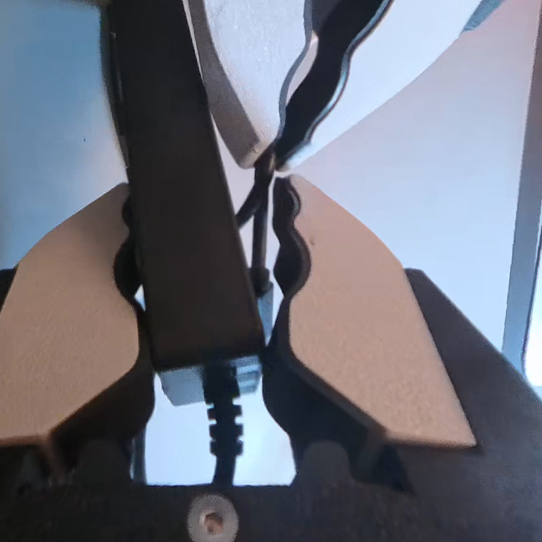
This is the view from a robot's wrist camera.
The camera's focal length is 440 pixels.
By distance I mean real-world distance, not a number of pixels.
Prompt: Estimate the distance that separates the spot at pixel <4, 30> and the spot at pixel <52, 150>. A rough figure will do. Reply in plain English.
Response: Estimated: 5 centimetres.

Prompt: What's the depth of the spot at pixel <216, 188> in this frame? A rough figure will do. Reply in plain English.
Response: Around 9 centimetres.

Prompt: Where along the depth axis is the spot at pixel <383, 292>, counting from the camera? A rough figure will do. Reply in plain English.
Response: Somewhere near 9 centimetres.

Prompt: How far away does the spot at pixel <27, 387> sit from the point where this was shot? A rough figure will do. Reply in plain English.
Response: Approximately 7 centimetres.

